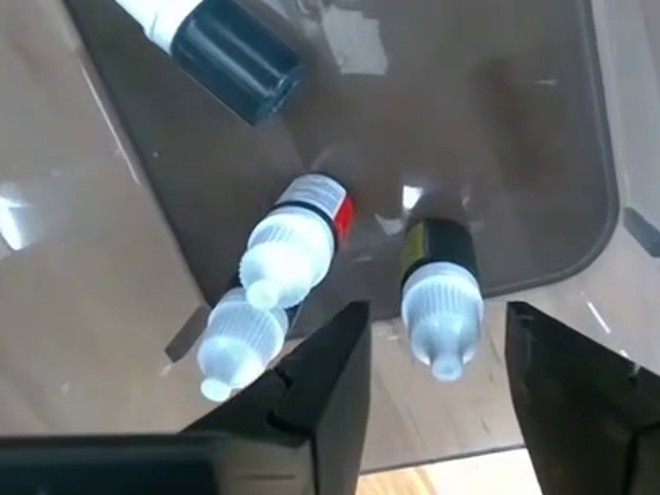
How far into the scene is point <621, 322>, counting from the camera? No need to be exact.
~14 centimetres
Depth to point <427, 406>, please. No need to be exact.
~17 centimetres
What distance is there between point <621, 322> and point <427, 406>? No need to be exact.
~6 centimetres
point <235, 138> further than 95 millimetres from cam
Yes
